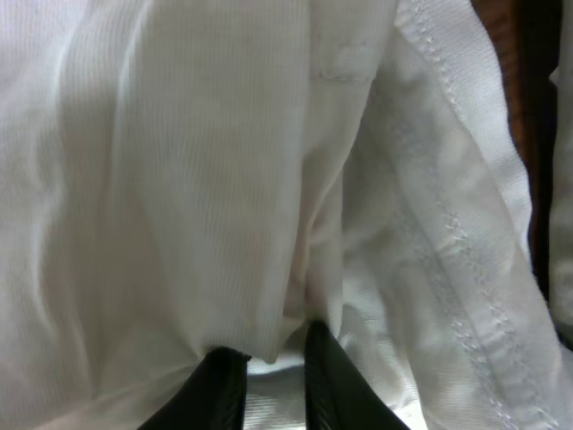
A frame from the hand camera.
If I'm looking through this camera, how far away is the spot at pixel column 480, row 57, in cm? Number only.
8.0
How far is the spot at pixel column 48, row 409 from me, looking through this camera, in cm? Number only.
9.0
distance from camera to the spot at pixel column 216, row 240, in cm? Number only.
8.0
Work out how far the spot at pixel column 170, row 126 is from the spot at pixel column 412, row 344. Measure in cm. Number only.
7.3
